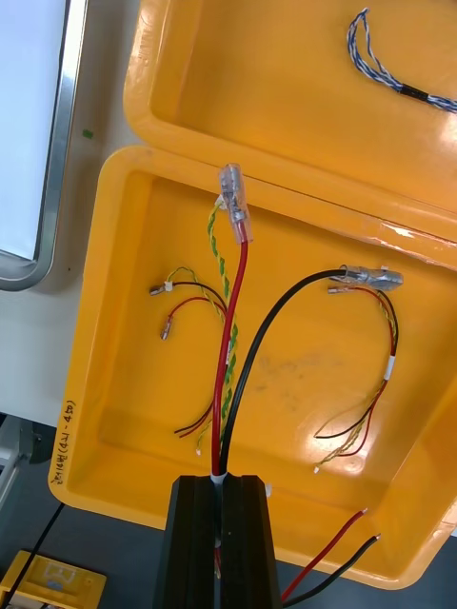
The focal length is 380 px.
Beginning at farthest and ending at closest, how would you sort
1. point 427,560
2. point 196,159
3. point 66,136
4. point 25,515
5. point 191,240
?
point 25,515 > point 427,560 > point 191,240 > point 66,136 > point 196,159

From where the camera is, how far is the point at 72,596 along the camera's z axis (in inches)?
58.01

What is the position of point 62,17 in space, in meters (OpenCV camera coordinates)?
(-0.109, -0.198, 0.256)

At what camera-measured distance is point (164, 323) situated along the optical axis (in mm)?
332

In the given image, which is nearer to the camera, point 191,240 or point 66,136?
point 66,136

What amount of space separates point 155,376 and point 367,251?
215 mm

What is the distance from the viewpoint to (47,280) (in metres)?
0.329

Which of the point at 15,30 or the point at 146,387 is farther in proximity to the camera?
the point at 146,387

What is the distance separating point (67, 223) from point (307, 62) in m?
0.218

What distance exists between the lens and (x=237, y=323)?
329 mm

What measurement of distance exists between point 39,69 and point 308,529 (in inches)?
17.89

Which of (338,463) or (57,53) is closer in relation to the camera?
(57,53)

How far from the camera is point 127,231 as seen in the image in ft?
0.887

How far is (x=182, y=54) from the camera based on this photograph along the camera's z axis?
25.2 cm

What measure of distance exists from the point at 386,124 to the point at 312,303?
0.144m

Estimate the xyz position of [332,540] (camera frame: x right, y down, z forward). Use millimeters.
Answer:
(107, 226, 355)

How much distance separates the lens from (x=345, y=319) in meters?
0.322

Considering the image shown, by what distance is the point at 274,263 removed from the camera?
30.8cm

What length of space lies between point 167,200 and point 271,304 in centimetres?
12.1

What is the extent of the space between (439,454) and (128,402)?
11.37 inches

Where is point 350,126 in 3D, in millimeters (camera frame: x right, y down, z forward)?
(94, -129, 270)

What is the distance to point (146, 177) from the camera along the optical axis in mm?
271

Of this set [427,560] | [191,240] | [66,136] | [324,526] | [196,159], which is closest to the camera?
[196,159]
